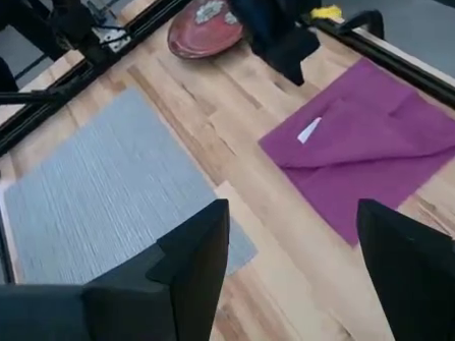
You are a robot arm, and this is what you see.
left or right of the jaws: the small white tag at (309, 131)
right
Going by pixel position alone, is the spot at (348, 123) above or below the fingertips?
above
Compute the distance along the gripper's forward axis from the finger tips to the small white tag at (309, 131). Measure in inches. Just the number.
16.2
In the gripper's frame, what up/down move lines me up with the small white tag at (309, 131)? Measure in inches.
down: 3.5
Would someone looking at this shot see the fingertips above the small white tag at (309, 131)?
no
